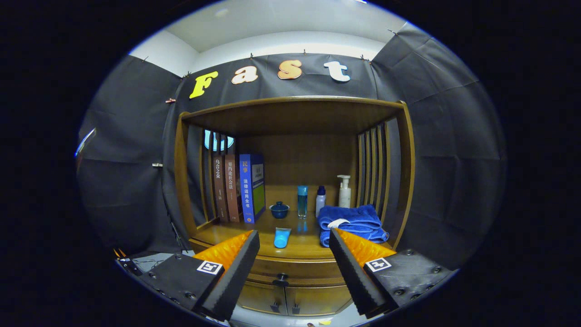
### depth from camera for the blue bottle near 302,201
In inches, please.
19.9 in.

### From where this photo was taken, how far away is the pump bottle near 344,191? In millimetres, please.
496 mm.

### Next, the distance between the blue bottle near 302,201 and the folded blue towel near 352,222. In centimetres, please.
21.3 cm.

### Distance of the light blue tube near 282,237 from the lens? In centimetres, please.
34.3 cm.

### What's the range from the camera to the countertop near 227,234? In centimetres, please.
36.8 cm.

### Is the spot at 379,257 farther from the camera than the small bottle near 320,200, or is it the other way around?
The small bottle near 320,200.

